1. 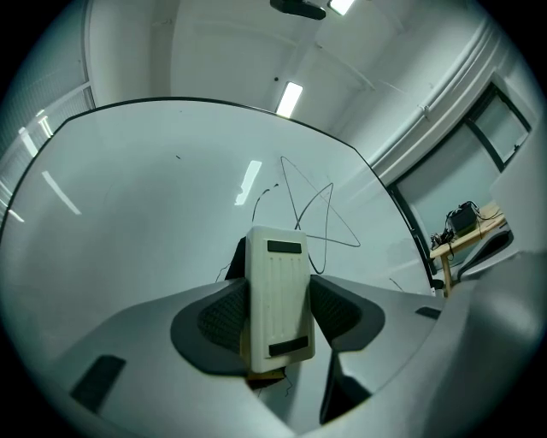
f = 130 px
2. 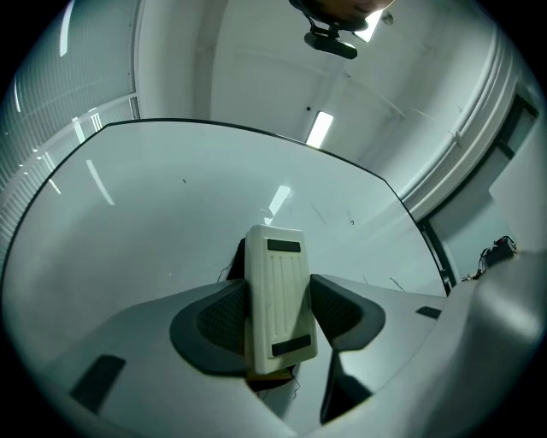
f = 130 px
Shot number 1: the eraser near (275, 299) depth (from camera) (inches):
3.1
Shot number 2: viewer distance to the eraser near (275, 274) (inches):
3.5
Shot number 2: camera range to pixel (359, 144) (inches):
73.2
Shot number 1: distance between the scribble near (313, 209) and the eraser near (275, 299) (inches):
5.8
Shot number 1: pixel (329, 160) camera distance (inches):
13.2
